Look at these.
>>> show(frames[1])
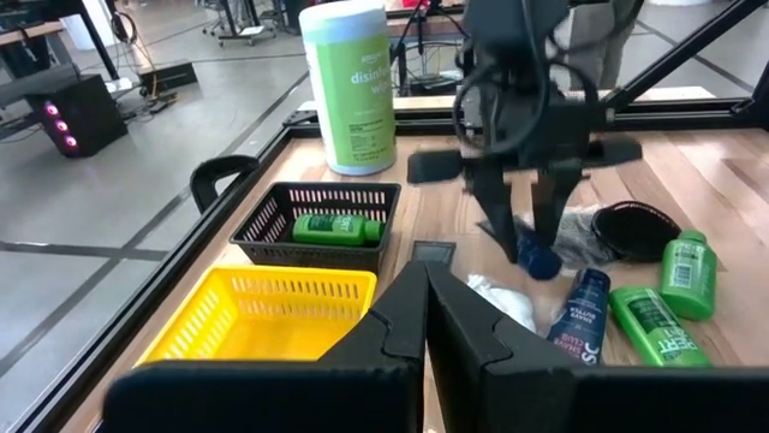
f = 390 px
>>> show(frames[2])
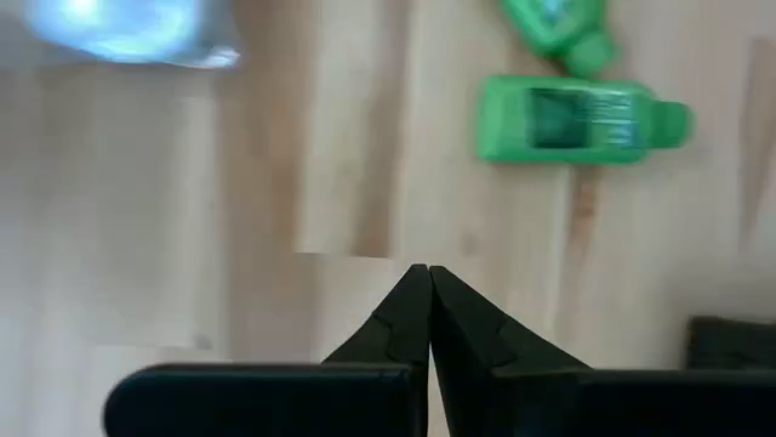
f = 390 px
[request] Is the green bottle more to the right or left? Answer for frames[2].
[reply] right
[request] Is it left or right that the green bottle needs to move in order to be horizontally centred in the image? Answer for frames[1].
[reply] left
